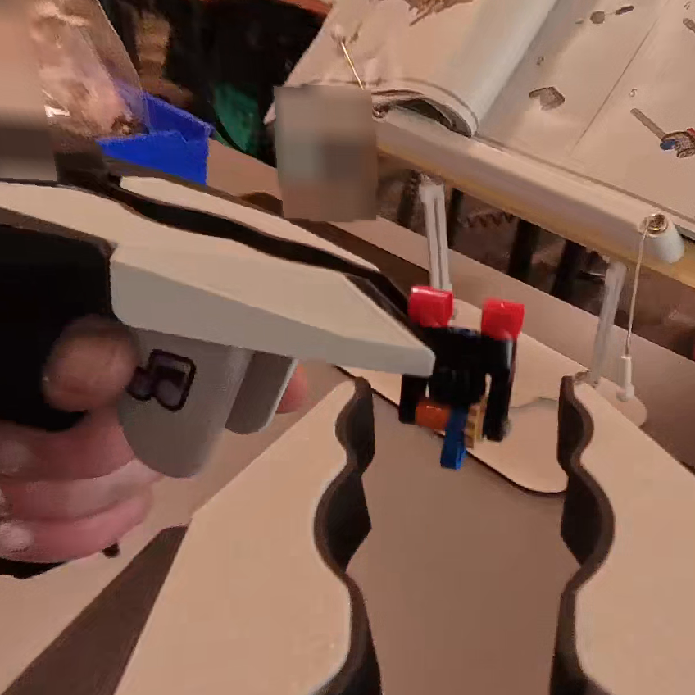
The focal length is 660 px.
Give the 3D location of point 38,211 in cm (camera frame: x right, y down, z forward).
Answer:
(-5.8, -2.4, 15.0)

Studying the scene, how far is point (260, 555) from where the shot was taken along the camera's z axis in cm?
8.7

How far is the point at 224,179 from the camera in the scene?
810 mm

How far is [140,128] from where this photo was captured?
0.615 m

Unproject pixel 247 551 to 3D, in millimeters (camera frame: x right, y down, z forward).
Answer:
(-12, 28, 88)

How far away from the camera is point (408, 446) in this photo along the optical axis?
443mm

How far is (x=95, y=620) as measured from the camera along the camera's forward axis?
3.15 inches

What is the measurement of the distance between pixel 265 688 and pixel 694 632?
0.048 metres

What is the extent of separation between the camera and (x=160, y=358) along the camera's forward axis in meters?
0.160

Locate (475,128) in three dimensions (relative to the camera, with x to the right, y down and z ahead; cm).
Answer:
(8.1, -12.6, 40.7)

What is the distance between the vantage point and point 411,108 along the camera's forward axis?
1.435ft

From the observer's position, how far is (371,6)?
1.587ft

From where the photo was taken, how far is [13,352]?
0.496 feet
